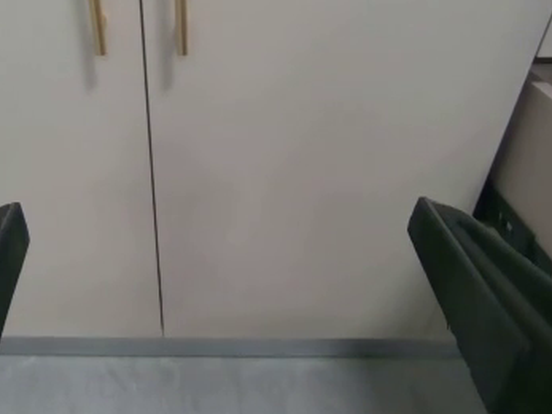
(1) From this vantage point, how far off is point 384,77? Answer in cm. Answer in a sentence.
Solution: That's 54.7 centimetres.
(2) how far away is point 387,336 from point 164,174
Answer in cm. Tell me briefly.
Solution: Around 41.8 centimetres.
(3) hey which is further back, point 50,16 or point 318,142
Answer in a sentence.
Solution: It would be point 318,142.
